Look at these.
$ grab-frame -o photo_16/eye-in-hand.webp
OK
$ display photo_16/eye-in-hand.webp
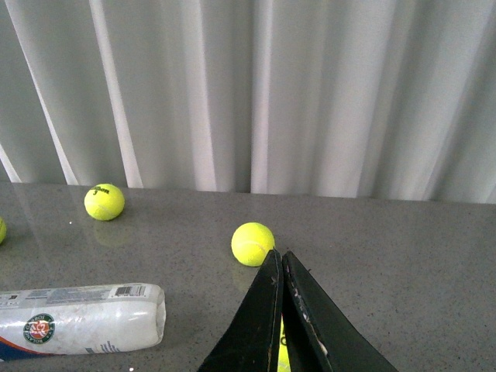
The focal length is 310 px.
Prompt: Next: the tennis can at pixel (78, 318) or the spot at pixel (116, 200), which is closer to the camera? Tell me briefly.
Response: Should be the tennis can at pixel (78, 318).

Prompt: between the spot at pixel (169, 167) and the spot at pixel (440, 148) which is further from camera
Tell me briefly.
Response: That would be the spot at pixel (169, 167).

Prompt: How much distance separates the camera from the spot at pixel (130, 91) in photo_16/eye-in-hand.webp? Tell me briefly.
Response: Looks like 58.1 centimeters.

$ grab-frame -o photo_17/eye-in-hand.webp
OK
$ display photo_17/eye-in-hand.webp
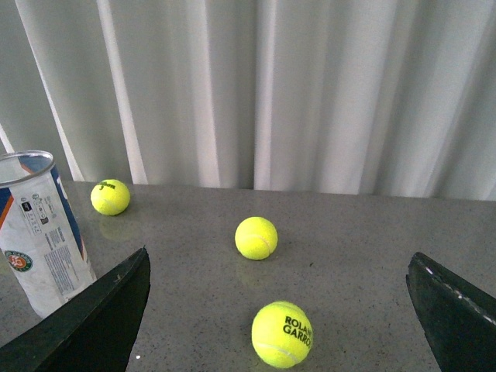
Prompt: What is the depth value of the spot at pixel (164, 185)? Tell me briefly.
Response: It's 72.0 centimeters away.

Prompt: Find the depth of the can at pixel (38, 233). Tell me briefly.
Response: Its depth is about 31.7 centimeters.

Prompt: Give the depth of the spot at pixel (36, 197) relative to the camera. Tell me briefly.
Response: Close to 30.2 centimeters.

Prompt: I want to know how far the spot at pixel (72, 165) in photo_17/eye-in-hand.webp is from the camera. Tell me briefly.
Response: Its depth is about 70.7 centimeters.

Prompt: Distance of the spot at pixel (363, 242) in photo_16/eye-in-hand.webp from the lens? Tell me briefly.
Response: 55.1 centimeters from the camera.

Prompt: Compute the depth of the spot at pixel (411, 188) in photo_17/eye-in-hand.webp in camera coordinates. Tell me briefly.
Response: Approximately 68.3 centimeters.

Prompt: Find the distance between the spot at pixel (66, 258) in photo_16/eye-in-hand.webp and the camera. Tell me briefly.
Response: 50.4 centimeters from the camera.

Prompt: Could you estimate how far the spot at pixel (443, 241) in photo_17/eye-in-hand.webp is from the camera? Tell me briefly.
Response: About 54.8 centimeters from the camera.

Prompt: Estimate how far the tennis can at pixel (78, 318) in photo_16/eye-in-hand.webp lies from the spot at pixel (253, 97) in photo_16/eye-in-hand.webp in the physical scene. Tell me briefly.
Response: Close to 45.8 centimeters.

